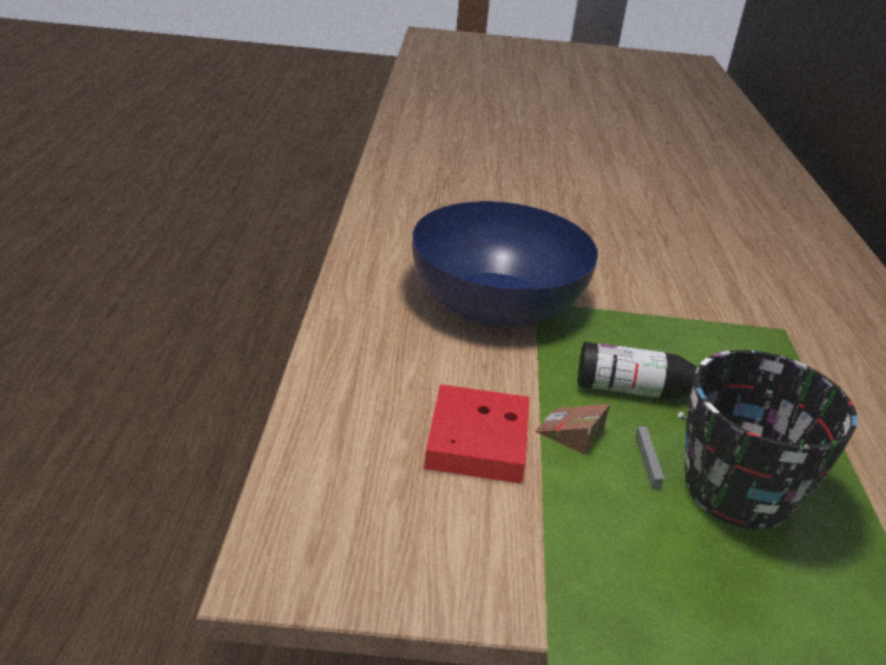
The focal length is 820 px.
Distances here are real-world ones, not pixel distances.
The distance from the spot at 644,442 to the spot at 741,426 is 10 cm.
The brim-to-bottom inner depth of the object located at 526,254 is 9 cm.
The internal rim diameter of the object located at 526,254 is 24 cm.
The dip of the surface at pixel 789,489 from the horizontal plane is 81°.
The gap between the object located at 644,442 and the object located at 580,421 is 3 cm.
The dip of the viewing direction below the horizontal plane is 34°.
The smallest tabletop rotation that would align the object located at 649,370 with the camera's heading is 86°.
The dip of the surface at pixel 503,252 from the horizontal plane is 45°.
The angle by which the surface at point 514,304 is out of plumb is 10°.
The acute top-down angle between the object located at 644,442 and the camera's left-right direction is 89°.
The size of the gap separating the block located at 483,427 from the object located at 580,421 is 1 cm.
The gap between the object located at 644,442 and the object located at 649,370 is 6 cm.
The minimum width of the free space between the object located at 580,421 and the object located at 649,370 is 4 cm.
